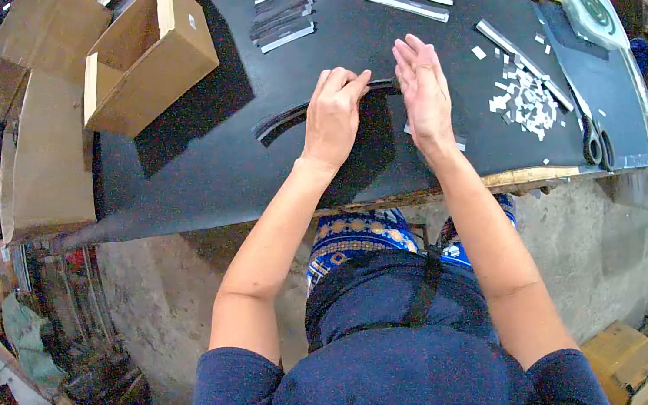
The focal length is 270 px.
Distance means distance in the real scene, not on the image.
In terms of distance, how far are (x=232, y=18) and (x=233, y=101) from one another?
0.17 metres

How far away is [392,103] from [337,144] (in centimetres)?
10.4

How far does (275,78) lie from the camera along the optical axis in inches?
14.37

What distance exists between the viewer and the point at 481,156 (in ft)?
1.01

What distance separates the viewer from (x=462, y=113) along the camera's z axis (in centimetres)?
31.0

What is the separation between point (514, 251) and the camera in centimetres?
24.3

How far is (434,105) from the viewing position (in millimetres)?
236

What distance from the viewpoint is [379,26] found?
0.33m

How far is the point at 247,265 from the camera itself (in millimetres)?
310

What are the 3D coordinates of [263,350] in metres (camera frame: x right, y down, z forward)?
(-0.064, 0.150, 0.236)

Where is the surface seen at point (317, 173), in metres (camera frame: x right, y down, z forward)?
(-0.007, -0.033, 0.304)

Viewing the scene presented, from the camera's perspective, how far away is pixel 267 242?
30.9 cm

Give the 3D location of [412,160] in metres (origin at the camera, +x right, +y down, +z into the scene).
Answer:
(0.114, -0.056, 0.331)

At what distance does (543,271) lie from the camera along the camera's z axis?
91.6 cm
